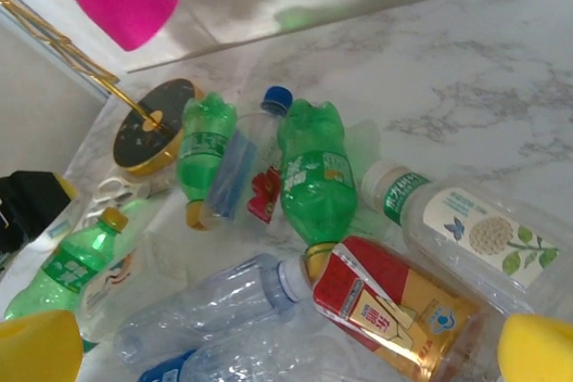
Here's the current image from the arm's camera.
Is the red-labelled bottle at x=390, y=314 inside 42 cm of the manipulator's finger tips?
Yes
